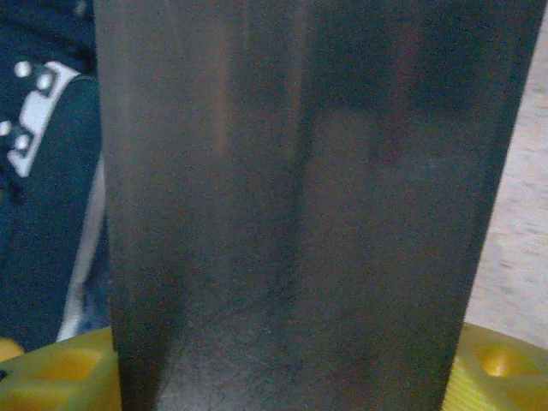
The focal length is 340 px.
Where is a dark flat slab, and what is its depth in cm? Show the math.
Location: (291, 171)
Endpoints: (107, 205), (492, 205)
Size in the image = 492 − 107 = 385 px
Physical size ≈ 6.7 cm
Depth = focal length × physical size / size in the image = 340 × 6.7 / 385 = 5.9 cm
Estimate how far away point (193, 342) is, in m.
0.063
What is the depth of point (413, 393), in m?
0.065
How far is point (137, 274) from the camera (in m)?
0.061
